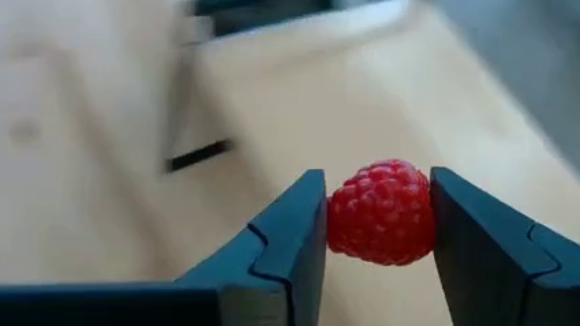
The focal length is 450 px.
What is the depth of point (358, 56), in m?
0.29
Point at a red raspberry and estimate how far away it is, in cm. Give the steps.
Position in the image: (381, 216)
Edges: (381, 161), (381, 263)
Span in pixels = 263 - 161 = 102 px
Actual span ~ 2.3 cm
Depth = focal length * actual span / span in pixels = 450 * 2.3 / 102 = 10.1 cm
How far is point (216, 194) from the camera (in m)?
0.36
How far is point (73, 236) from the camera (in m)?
0.30
